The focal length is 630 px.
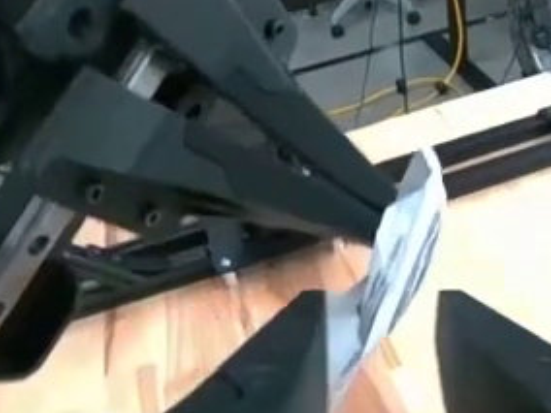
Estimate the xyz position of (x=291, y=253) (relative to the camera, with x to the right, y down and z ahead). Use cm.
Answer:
(1.8, 4.5, 60.9)

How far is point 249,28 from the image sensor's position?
138 millimetres

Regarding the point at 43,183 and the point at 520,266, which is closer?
the point at 43,183

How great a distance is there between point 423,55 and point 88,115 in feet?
9.438

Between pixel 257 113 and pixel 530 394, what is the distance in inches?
3.42

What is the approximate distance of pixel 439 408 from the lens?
43.9 centimetres

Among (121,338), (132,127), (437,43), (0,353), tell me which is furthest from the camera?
(437,43)

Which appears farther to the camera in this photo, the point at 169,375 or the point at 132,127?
the point at 169,375

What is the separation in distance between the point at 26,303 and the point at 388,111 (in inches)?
95.49

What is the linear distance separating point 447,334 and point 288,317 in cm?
2.4

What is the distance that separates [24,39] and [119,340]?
0.462 meters

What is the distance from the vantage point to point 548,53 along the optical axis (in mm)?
1899

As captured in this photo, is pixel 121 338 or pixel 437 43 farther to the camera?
pixel 437 43

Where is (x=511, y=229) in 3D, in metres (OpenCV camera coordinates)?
(0.220, 0.022, 0.568)

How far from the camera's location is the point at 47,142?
13.8 centimetres

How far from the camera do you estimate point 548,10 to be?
1.980 meters

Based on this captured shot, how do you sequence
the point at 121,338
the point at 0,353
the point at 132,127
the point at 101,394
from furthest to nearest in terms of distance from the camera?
the point at 121,338 → the point at 101,394 → the point at 0,353 → the point at 132,127

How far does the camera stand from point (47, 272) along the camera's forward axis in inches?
6.63

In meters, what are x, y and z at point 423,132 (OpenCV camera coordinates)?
(0.174, -0.086, 0.719)

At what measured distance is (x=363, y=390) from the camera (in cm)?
46.4

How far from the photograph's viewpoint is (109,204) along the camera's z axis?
14.8 cm

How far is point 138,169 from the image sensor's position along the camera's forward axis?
0.136 metres
